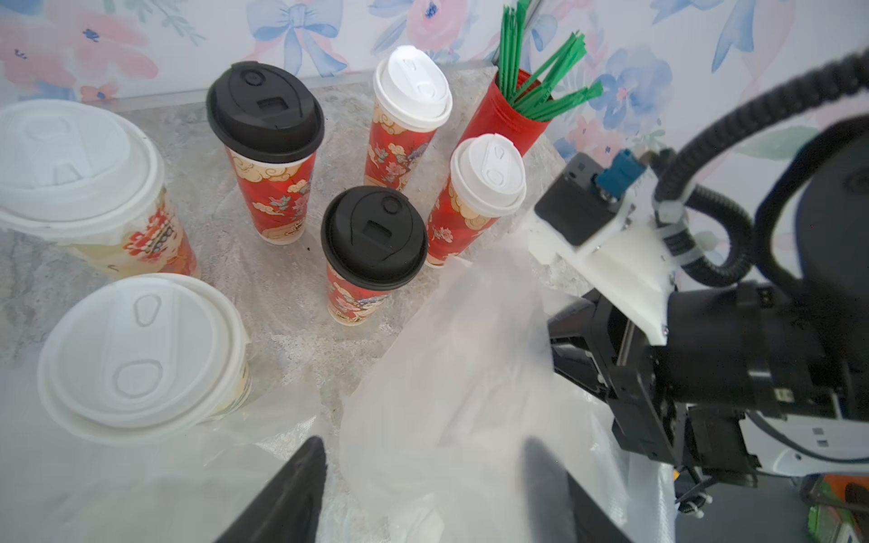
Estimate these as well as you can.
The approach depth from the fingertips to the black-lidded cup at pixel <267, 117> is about 20.0 centimetres.
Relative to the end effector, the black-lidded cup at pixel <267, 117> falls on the left.
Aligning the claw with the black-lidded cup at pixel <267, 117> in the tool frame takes 12.4 centimetres left and 8.4 centimetres up.
